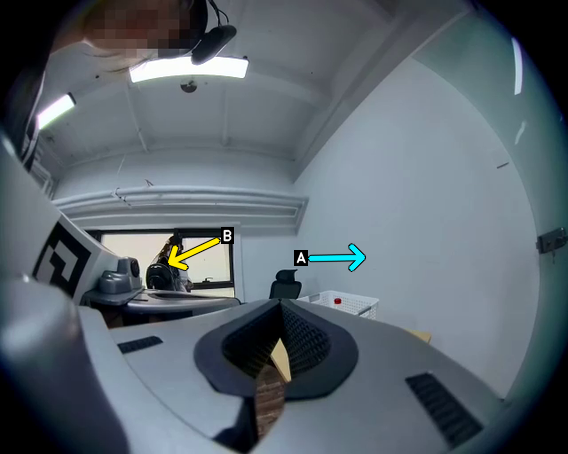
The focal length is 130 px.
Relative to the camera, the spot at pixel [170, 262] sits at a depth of 161 cm.
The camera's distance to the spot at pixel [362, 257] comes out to 110 cm.
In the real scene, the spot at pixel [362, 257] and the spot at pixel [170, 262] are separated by 244 cm, point to point.
